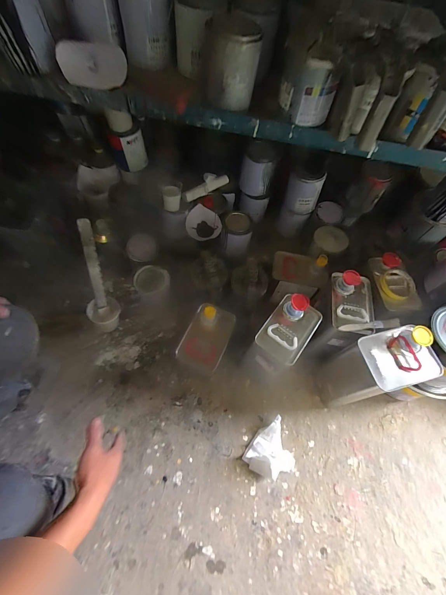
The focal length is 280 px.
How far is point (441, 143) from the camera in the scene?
1.864 feet

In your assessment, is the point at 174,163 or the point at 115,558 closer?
the point at 115,558

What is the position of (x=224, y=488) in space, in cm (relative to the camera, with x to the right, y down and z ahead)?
(0.4, 49.7, 72.5)

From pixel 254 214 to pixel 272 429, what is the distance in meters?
0.717

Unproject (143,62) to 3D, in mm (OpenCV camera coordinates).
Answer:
(-187, -549, 652)

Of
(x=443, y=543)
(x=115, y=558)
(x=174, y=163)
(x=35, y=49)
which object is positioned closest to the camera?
(x=35, y=49)

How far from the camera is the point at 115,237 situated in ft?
2.864

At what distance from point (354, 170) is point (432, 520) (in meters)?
1.001

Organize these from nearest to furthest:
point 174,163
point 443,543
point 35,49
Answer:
point 35,49, point 443,543, point 174,163

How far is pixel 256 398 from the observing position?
82.9 cm

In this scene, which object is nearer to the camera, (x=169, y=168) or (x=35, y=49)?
(x=35, y=49)

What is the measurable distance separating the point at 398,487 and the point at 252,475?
40.0 cm

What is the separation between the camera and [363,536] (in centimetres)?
70.1

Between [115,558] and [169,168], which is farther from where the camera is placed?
[169,168]

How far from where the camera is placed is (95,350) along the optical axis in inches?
34.06

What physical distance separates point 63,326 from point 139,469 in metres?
0.486

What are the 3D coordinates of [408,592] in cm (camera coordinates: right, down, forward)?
(44.2, 70.1, 66.2)

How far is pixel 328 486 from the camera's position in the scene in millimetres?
744

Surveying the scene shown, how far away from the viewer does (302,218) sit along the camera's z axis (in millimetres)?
967

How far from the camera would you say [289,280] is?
0.859 m

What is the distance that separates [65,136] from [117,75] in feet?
1.522

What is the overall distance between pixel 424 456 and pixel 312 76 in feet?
3.268

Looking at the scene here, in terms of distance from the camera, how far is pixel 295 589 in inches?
25.44
